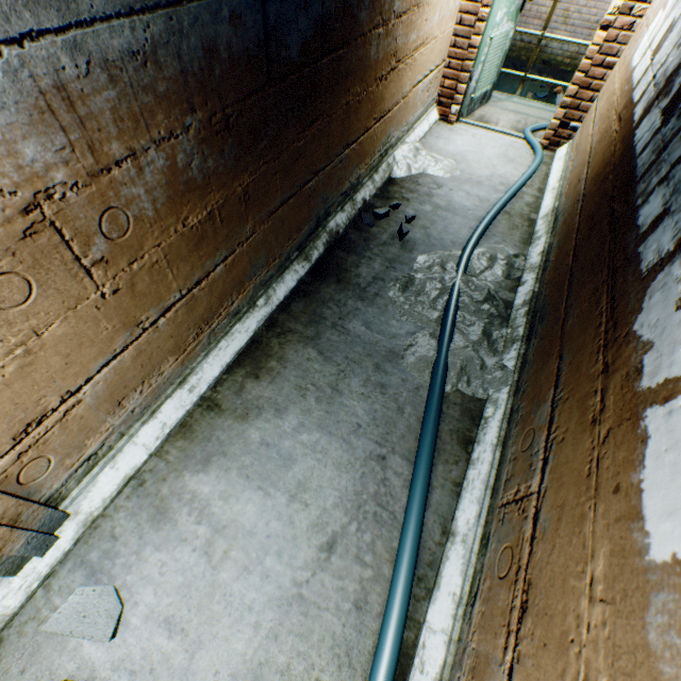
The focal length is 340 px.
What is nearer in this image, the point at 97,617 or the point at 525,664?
the point at 525,664

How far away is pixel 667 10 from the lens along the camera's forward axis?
2.41 m

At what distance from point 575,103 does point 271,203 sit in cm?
395

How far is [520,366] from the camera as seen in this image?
206 cm

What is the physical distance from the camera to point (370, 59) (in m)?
2.36

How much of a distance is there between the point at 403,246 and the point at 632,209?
164 centimetres

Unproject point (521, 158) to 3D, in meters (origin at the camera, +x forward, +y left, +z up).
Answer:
(4.04, -2.15, 2.17)

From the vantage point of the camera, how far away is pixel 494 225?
321cm

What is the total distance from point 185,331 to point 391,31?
8.47 ft

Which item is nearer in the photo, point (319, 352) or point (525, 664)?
point (525, 664)

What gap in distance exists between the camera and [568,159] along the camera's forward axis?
12.0 feet

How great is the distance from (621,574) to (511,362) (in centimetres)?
156

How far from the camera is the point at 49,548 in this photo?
4.79 feet

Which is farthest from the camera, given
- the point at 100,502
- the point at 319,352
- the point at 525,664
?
the point at 319,352

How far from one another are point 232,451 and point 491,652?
1361 mm

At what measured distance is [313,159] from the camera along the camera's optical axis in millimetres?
2221

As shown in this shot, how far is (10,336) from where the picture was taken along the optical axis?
3.40 feet

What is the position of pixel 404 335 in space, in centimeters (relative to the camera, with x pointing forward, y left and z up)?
(238, -45, 3)

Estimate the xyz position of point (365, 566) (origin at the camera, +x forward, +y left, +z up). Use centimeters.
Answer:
(158, -12, -105)

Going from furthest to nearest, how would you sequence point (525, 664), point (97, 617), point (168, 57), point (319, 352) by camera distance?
point (319, 352) > point (97, 617) > point (168, 57) > point (525, 664)

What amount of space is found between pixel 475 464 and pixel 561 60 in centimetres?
906

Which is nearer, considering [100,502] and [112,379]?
[112,379]

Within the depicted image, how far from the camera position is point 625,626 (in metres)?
0.67
